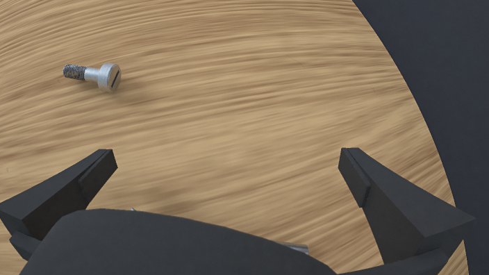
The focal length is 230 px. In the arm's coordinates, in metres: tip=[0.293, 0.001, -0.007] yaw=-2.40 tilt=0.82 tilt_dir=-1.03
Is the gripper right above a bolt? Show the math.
Bolt: pixel (103, 76)
Going straight down, the gripper lands at: (216, 174)
Gap right in the image ≈ -0.075 m
Gap up in the image ≈ 0.050 m
Image right, in the arm's axes = (cos(yaw), sin(yaw)) = (cos(-2.40), sin(-2.40)) = (-0.737, -0.675)
Image up, in the arm's axes = (-sin(yaw), cos(yaw)) = (0.675, -0.737)
Move = gap right × image right + gap up × image up = -0.075 × (-0.737, -0.675) + 0.050 × (0.675, -0.737) = (0.089, 0.014) m
New position = tip + move = (0.293, 0.001) + (0.089, 0.014) = (0.382, 0.015) m
Distance to move = √(0.089² + 0.014²) = 0.090 m
Lined up (within 0.02 m)? 0.090 ≥ 0.02, so no
